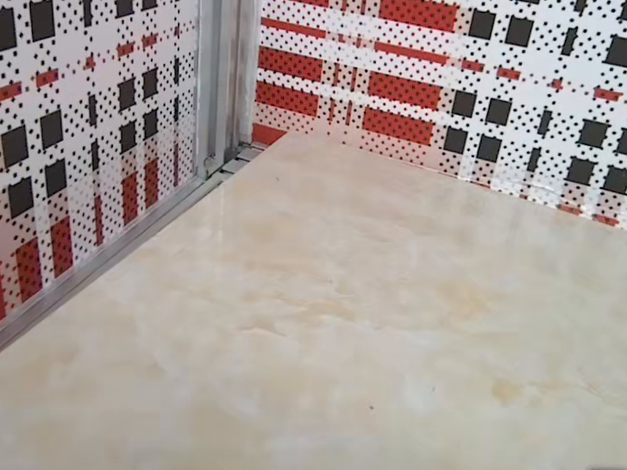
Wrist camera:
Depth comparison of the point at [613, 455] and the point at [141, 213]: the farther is the point at [141, 213].
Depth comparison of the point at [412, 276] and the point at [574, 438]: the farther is the point at [412, 276].
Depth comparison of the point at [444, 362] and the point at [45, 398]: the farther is the point at [444, 362].
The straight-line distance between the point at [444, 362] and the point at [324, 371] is 0.070 meters.
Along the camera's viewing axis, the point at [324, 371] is 0.324 meters out.
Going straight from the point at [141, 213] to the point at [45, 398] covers 0.240 meters.
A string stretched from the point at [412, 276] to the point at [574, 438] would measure 0.138 meters.
